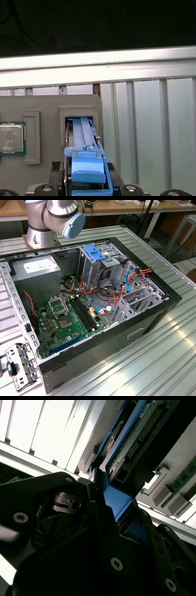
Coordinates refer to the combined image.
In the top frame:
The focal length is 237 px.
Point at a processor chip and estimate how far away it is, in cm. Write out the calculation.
Location: (8, 138)
Edges: (9, 122), (9, 154)
Size in pixels = 154 - 122 = 32 px
Actual size ≈ 3.6 cm
Distance = focal length × actual size / size in pixels = 237 × 3.6 / 32 = 26.7 cm
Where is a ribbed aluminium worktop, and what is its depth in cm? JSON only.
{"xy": [179, 113], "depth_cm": 28.5}
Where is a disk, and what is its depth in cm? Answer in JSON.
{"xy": [82, 141], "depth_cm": 17.4}
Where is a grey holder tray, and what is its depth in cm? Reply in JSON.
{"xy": [40, 105], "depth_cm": 27.6}
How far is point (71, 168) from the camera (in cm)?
13.4
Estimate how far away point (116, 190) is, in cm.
11.8
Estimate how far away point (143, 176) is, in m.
0.286
